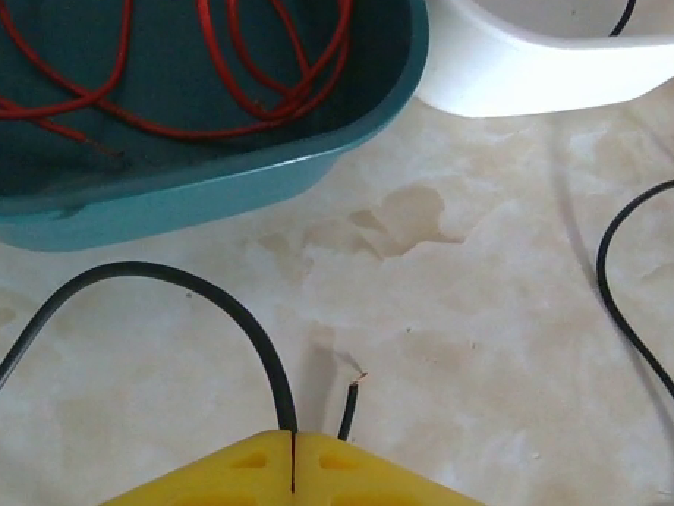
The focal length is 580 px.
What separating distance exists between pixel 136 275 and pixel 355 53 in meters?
0.107

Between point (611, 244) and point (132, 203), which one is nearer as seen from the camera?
point (132, 203)

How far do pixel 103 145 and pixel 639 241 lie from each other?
220 mm

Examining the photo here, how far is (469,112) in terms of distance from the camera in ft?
0.779

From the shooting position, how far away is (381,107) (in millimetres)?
159

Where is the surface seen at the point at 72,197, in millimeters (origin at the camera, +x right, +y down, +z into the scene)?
(-62, -13, 130)

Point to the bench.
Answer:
[444, 307]

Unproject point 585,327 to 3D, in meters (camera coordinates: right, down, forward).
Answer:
(0.096, 0.029, 0.233)

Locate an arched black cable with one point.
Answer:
(126, 270)

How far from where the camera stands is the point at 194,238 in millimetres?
203

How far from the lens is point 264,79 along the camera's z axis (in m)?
0.197

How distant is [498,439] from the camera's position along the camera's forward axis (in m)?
0.209

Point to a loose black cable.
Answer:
[601, 261]

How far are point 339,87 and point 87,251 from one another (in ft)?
0.349

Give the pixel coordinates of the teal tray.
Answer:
[123, 197]

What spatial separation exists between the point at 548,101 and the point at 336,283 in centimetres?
11.3

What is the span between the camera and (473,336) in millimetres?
219

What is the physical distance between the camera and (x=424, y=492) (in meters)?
0.073

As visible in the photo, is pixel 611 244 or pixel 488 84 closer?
pixel 488 84

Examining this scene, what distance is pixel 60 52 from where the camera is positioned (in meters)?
0.208

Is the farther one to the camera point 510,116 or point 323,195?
point 510,116
